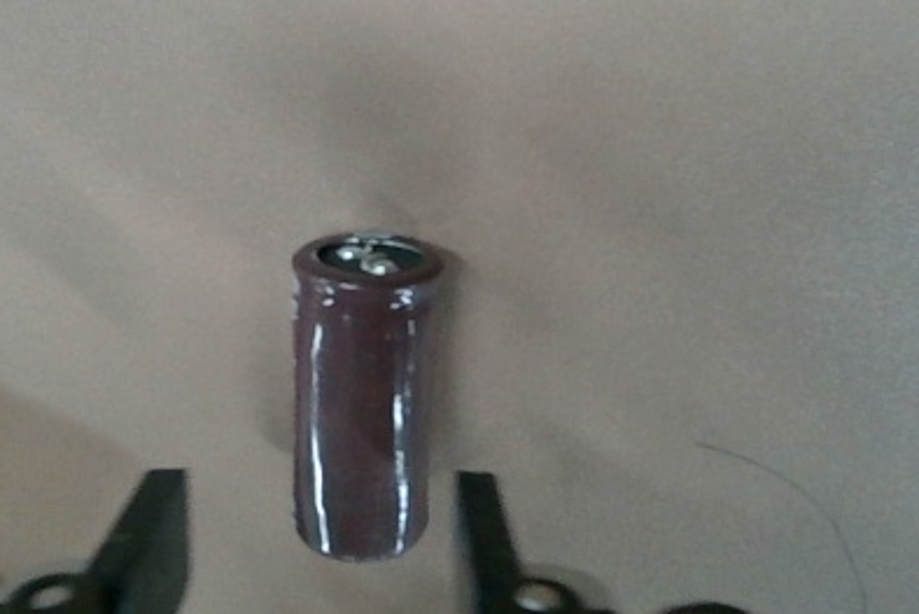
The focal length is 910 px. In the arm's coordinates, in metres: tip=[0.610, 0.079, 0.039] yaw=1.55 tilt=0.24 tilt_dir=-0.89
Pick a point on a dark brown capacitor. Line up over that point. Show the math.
Dark brown capacitor: pixel (365, 395)
Going straight down, the gripper lands at: (332, 511)
Error right in the image ≈ 0.006 m
Error up in the image ≈ 0.025 m
Image right, in the arm's axes = (cos(yaw), sin(yaw)) = (cos(1.55), sin(1.55)) = (0.021, 1.000)
Image up, in the arm's axes = (-sin(yaw), cos(yaw)) = (-1.000, 0.021)
Move = error right × image right + error up × image up = 0.006 × (0.021, 1.000) + 0.025 × (-1.000, 0.021) = (-0.025, 0.007) m
New position = tip + move = (0.610, 0.079) + (-0.025, 0.007) = (0.585, 0.086) m
Distance to move = √((-0.025)² + 0.007²) = 0.026 m
Lined up to begin with (within 0.02 m)? 0.026 ≥ 0.02, so no
